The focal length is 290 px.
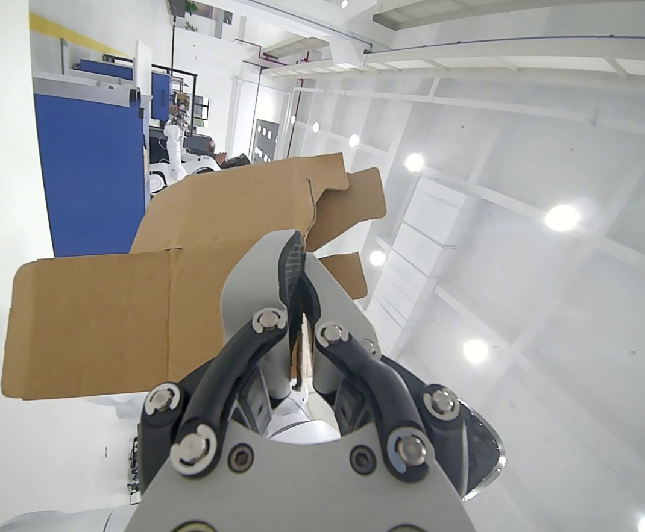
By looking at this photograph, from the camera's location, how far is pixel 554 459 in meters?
3.828

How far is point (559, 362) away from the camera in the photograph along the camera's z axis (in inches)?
159.64

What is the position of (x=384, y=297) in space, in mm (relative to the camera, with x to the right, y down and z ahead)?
(1237, 634, 5873)

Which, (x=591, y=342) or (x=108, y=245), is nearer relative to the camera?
(x=108, y=245)

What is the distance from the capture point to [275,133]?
773.7cm

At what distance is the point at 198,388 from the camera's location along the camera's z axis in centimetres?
7.0

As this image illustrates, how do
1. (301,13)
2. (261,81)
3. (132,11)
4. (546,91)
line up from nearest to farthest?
(132,11) → (546,91) → (301,13) → (261,81)

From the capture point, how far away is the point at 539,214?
415.2 centimetres

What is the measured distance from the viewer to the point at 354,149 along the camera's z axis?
21.420 feet

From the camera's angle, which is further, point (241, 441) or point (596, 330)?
point (596, 330)

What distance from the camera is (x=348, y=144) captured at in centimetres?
663.4

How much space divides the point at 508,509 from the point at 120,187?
6107 mm

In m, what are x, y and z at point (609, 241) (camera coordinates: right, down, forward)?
(3.583, -0.308, 3.617)

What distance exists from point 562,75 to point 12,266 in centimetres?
543.3

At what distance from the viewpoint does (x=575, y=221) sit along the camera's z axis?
3.854m

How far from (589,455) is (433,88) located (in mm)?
5885

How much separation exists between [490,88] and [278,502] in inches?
230.05

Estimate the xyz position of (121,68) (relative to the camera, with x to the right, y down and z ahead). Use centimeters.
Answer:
(-180.6, -178.5, 232.3)

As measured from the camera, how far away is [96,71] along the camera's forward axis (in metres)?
2.192

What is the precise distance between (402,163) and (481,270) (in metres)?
2.483

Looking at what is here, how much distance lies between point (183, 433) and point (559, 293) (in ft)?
16.773

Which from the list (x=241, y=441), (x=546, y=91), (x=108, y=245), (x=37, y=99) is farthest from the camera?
(x=546, y=91)

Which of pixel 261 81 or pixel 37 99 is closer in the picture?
pixel 37 99
